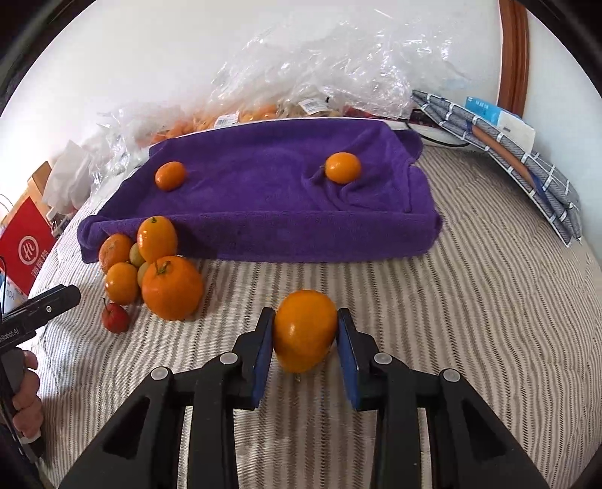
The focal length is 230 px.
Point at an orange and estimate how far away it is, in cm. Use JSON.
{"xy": [305, 329], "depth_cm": 9.6}
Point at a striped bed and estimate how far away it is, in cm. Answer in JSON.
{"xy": [470, 301], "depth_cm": 12.8}
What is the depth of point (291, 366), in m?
0.103
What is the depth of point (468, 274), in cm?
14.3
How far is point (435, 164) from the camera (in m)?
0.252
